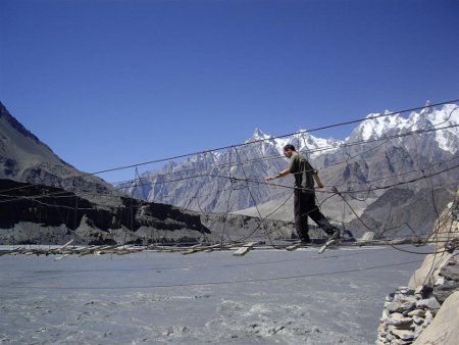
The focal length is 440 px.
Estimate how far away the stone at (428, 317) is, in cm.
942.2
